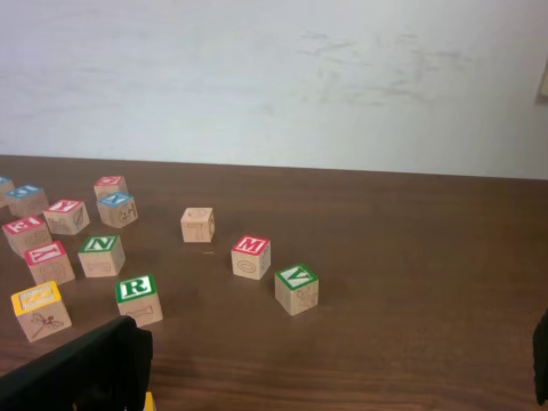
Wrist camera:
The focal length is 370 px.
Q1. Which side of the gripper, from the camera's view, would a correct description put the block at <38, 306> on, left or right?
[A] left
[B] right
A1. A

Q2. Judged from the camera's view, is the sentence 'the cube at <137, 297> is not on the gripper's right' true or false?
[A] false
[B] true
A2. B

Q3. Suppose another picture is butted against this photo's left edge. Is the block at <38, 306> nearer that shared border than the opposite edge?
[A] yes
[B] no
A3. A

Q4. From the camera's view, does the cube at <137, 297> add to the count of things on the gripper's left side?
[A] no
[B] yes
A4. B

